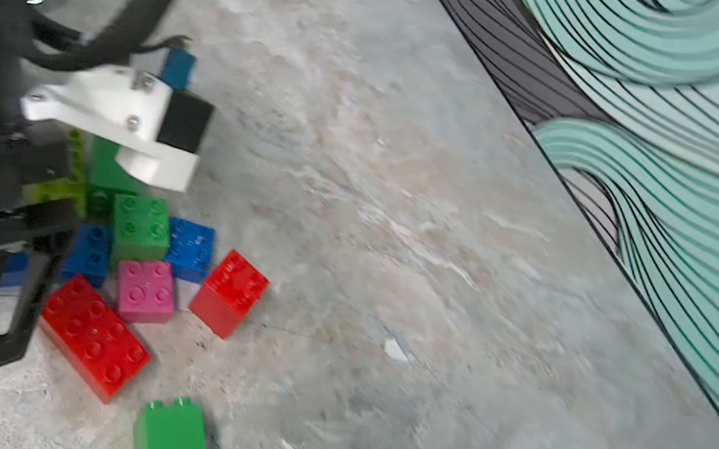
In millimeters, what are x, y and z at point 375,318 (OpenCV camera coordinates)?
(9, 67, 417)

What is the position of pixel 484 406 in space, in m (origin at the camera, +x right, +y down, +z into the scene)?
(0.090, 0.131, 0.437)

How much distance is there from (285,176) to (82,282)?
0.648 feet

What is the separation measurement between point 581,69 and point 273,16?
0.340m

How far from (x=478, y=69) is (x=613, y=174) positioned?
182mm

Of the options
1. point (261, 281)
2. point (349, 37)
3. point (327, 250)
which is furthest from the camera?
point (349, 37)

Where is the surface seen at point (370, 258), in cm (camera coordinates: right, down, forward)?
(0.5, 2.6, 44.3)

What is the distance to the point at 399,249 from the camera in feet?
1.538

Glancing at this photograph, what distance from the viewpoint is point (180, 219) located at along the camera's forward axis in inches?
13.30

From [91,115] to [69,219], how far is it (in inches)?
1.92

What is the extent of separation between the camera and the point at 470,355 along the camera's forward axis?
17.89 inches

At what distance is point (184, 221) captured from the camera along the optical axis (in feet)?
1.115

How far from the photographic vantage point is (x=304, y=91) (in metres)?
0.501

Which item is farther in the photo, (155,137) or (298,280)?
(298,280)

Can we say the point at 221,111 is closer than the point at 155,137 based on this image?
No

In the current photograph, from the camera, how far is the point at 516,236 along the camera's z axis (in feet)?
1.852

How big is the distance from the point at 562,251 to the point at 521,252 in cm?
5.9

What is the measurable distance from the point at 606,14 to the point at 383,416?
46.9cm

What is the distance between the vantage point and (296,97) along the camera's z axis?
490mm

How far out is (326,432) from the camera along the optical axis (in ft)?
1.144

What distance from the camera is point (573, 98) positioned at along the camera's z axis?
65.7cm

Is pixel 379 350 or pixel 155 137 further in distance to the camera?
pixel 379 350

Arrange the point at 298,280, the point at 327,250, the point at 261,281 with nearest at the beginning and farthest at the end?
the point at 261,281 < the point at 298,280 < the point at 327,250
